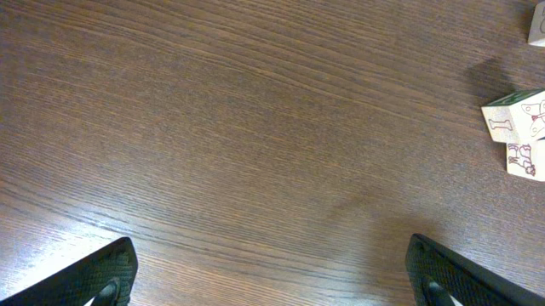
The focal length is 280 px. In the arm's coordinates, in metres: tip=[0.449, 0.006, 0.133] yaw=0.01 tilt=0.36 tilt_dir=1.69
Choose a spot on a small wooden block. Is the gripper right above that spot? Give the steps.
Small wooden block: at (524, 164)
Spot straight below the gripper: (278, 176)
Gap right in the picture ≈ 0.187 m
Gap up in the picture ≈ 0.016 m
Picture right, in the arm's axes = (cos(yaw), sin(yaw)) = (cos(0.01), sin(0.01)) = (1.000, 0.010)
Picture up, in the arm's axes = (-sin(yaw), cos(yaw)) = (-0.010, 1.000)
Move = gap right × picture right + gap up × picture up = 0.187 × (1.000, 0.010) + 0.016 × (-0.010, 1.000) = (0.187, 0.018) m
Target = tip + move = (0.449, 0.006) + (0.187, 0.018) = (0.636, 0.024) m
Length of the move = √(0.187² + 0.018²) = 0.188 m
Lined up (within 0.02 m)? 0.188 ≥ 0.02, so no
